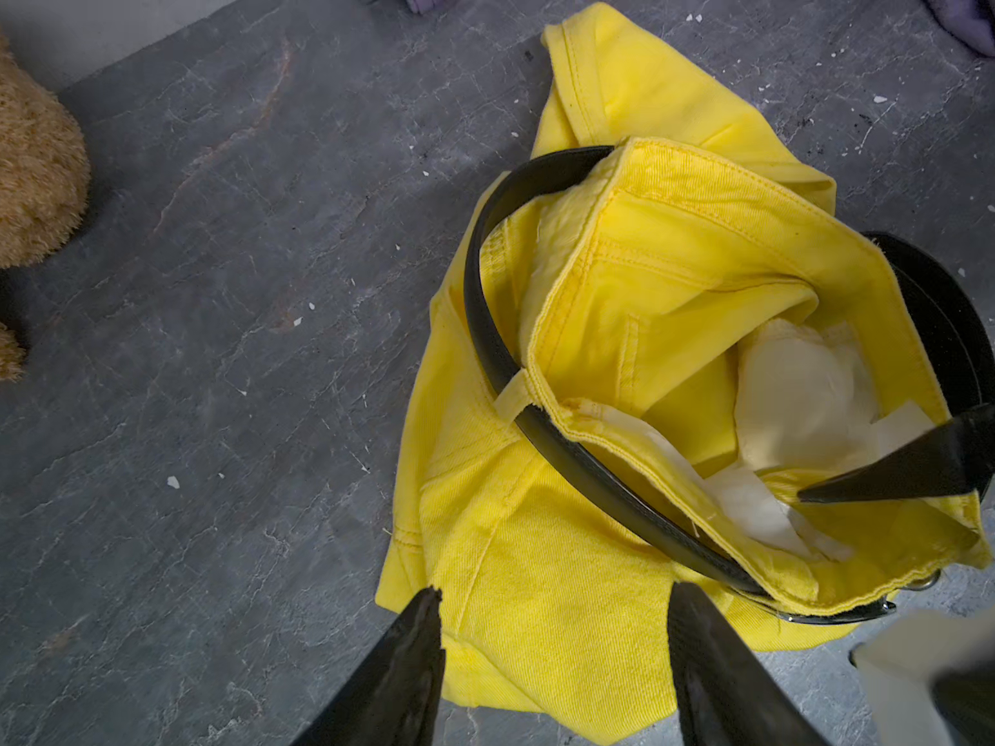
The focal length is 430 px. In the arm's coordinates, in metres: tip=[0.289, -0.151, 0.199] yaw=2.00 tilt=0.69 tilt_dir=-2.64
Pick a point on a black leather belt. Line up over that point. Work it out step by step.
Black leather belt: pixel (559, 170)
Spot straight below the gripper: (570, 537)
Gap right in the image ~ -0.004 m
Gap up in the image ~ 0.180 m
Image right, in the arm's axes = (cos(yaw), sin(yaw)) = (cos(2.00), sin(2.00)) = (-0.416, 0.909)
Image up, in the arm's axes = (-sin(yaw), cos(yaw)) = (-0.909, -0.416)
Move = gap right * image right + gap up * image up = -0.004 * (-0.416, 0.909) + 0.180 * (-0.909, -0.416) = (-0.162, -0.079) m
New position = tip + move = (0.289, -0.151) + (-0.162, -0.079) = (0.127, -0.230) m
Length of the move = sqrt((-0.162)**2 + (-0.079)**2) = 0.180 m
Already lined up (within 0.02 m)? 0.180 >= 0.02, so no
